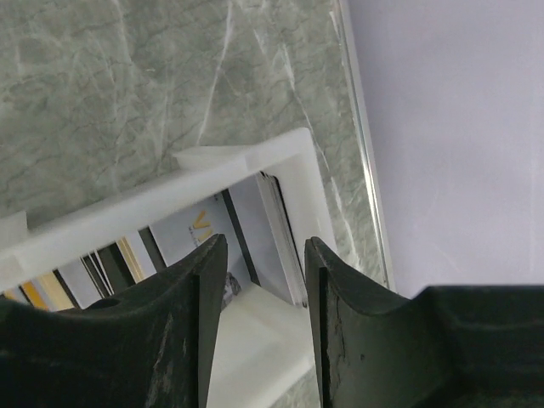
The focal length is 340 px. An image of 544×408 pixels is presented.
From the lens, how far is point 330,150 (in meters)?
0.278

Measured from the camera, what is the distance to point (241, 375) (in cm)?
17.0

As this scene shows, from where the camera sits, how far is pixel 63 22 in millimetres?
158

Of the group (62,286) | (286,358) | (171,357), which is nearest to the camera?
(171,357)

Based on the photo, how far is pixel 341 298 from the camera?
76 millimetres

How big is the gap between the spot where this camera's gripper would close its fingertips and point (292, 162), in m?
0.040

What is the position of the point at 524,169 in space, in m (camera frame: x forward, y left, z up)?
(0.258, -0.193, 0.025)

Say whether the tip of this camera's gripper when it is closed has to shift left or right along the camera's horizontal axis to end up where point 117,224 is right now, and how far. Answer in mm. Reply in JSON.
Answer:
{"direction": "left", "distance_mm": 51}

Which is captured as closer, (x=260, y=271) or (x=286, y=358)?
(x=286, y=358)

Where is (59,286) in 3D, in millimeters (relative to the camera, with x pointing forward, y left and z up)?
(155, 103, -40)

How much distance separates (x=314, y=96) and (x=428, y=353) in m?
0.247

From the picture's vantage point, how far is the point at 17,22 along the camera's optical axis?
149 mm

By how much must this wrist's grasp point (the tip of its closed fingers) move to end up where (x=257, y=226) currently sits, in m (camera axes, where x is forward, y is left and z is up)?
(0.062, 0.010, 0.001)

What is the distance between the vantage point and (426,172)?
1.068 ft

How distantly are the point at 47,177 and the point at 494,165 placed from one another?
0.314 meters

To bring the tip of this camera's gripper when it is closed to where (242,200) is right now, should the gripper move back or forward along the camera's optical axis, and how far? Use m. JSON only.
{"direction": "forward", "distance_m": 0.056}

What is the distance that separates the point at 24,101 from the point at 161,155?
0.068 meters

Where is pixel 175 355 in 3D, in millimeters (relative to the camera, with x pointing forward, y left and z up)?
(73, 22, -34)

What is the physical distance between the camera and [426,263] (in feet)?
1.224

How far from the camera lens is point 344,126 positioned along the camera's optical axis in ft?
0.933

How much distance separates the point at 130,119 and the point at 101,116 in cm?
1.4

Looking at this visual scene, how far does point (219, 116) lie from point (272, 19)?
8.0cm

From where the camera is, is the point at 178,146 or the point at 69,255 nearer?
the point at 69,255

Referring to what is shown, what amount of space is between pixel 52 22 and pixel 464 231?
0.350 meters

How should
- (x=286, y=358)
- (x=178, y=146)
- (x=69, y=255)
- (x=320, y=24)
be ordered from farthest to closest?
(x=320, y=24) → (x=178, y=146) → (x=286, y=358) → (x=69, y=255)

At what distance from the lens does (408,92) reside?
30.4cm

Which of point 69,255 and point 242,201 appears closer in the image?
point 69,255
